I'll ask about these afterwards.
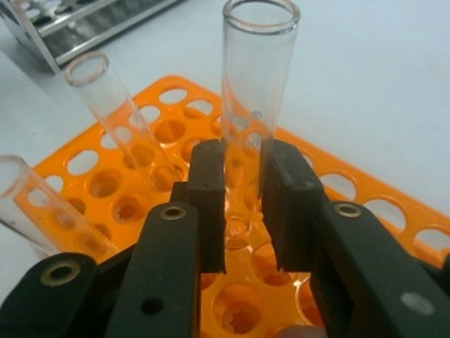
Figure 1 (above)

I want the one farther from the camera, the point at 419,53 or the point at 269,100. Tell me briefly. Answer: It's the point at 419,53.
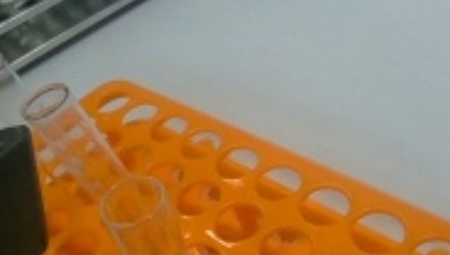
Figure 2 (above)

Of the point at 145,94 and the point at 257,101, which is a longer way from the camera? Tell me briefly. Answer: The farther one is the point at 257,101.
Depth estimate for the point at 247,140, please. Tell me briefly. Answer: Around 0.226 meters.
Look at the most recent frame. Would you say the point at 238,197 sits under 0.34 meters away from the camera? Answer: Yes.
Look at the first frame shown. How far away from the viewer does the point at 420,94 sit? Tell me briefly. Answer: The point at 420,94 sits about 0.237 meters away.
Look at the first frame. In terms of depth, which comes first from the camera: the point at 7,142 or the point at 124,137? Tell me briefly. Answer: The point at 124,137 is in front.
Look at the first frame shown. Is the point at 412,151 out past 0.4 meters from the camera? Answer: No.
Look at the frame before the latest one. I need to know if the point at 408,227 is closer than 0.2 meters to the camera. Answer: Yes.
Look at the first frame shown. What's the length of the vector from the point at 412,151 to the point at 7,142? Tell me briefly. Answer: Straight line: 0.310 meters.
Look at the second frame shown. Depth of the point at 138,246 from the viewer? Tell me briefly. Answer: It's about 0.118 meters away.
